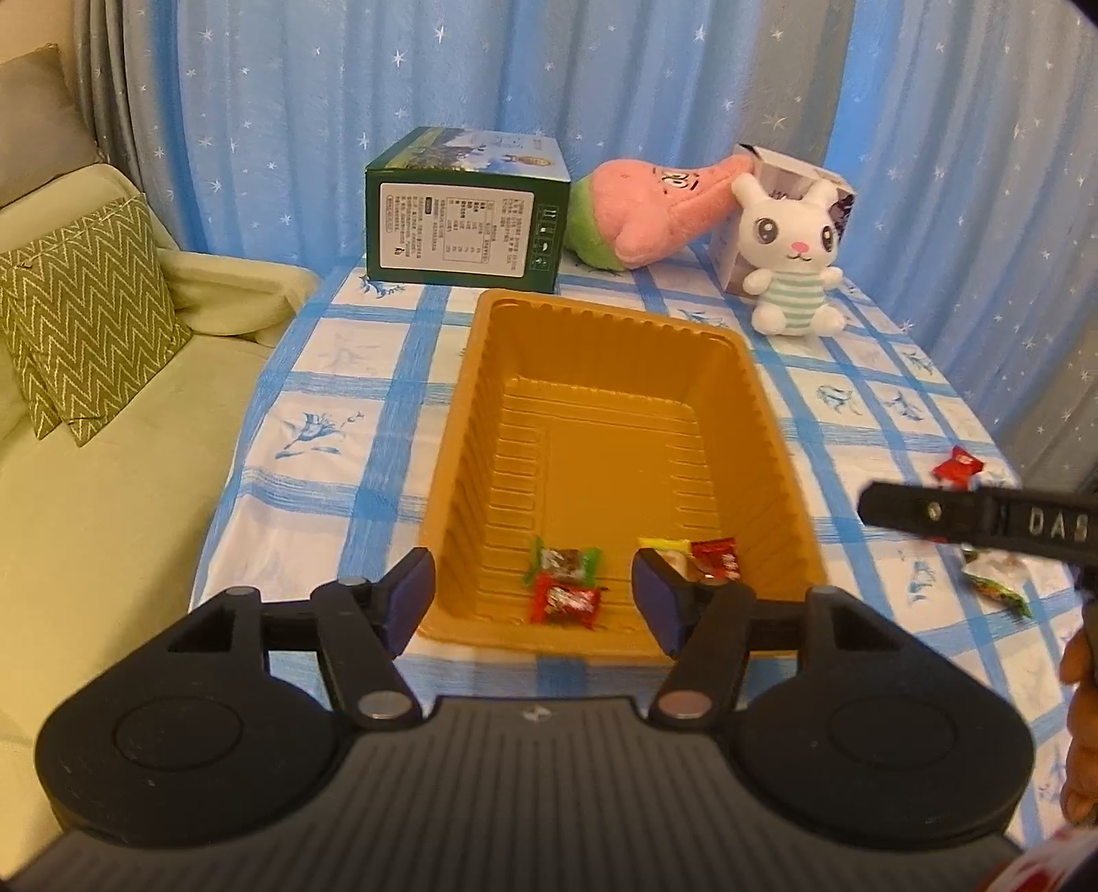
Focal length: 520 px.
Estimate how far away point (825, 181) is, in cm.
47.8
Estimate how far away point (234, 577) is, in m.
0.256
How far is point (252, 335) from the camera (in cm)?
96.3
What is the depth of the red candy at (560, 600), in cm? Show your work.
Physical span ~ 3.5 cm
Edge pixels: (534, 596), (598, 607)
Apparent span = sqrt((598 - 534)**2 + (607 - 596)**2) = 65 px
Depth = focal length * physical span / apparent span = 520 * 3.5 / 65 = 28.0 cm
